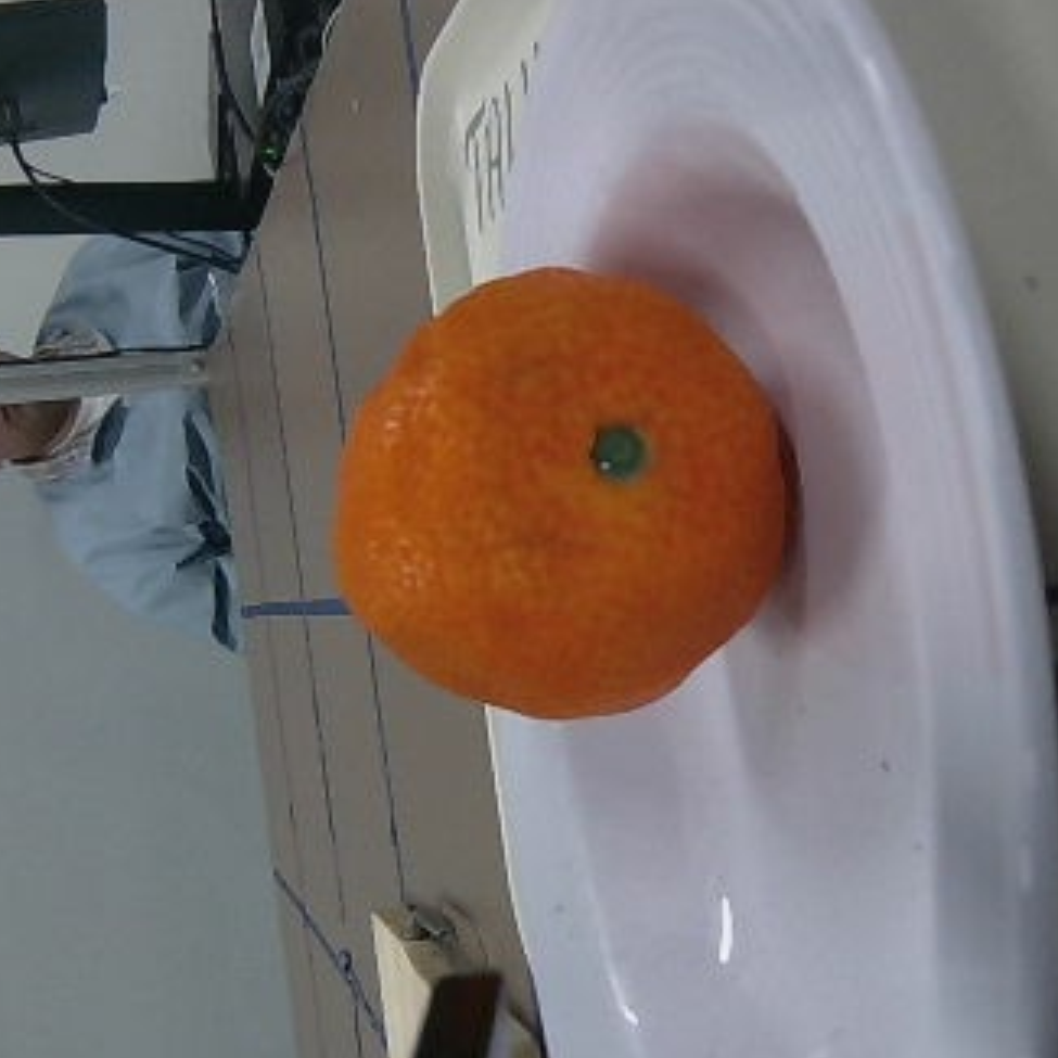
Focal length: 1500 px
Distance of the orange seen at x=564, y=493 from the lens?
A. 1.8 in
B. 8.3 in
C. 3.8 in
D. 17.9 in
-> B
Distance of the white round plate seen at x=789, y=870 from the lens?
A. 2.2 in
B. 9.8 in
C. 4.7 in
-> B
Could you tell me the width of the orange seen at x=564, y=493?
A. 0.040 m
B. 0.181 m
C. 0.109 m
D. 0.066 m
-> D
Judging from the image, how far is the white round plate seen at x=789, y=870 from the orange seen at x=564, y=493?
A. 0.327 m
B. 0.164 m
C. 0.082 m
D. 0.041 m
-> C
